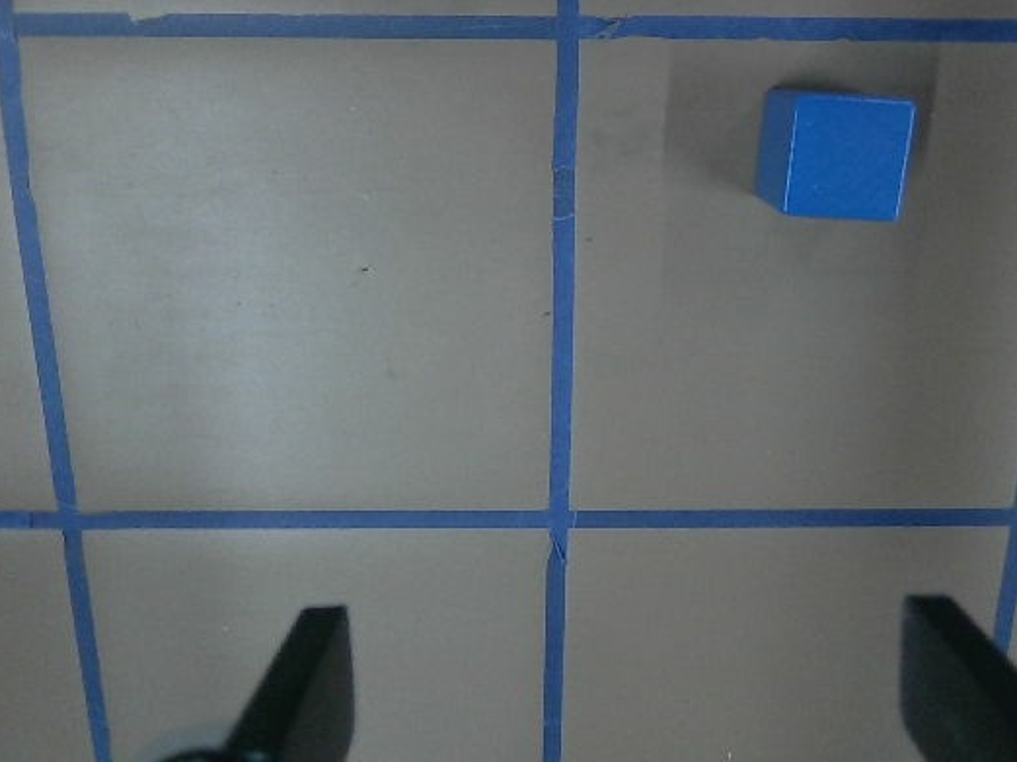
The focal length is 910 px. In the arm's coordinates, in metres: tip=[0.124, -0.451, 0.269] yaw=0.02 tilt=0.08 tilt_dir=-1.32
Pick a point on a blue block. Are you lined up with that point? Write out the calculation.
Blue block: pixel (832, 162)
Spot straight below the gripper: (567, 303)
Error right in the image ≈ 0.107 m
Error up in the image ≈ 0.067 m
Image right, in the arm's axes = (cos(yaw), sin(yaw)) = (cos(0.02), sin(0.02)) = (1.000, 0.020)
Image up, in the arm's axes = (-sin(yaw), cos(yaw)) = (-0.020, 1.000)
Move = error right * image right + error up * image up = 0.107 * (1.000, 0.020) + 0.067 * (-0.020, 1.000) = (0.106, 0.069) m
Goal = tip + move = (0.124, -0.451) + (0.106, 0.069) = (0.230, -0.382) m
Length of the move = sqrt(0.106^2 + 0.069^2) = 0.126 m
Lined up (within 0.02 m)? 0.126 >= 0.02, so no
